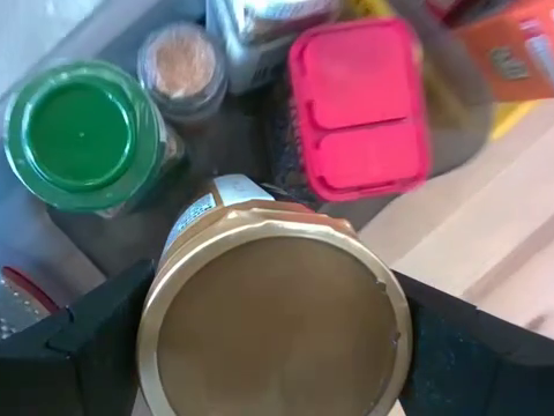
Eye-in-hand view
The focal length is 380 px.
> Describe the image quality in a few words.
Somewhat soft and blurry, adequately lit
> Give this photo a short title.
Gripper with Gold-Lidded Jar Above Containers
> Give me the depth of the gold-lidded jar seen at (271, 314). (Unit: cm) Just the number.
7.8
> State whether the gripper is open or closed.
The gripper's fingers are apart, with a round-lidded container between them.
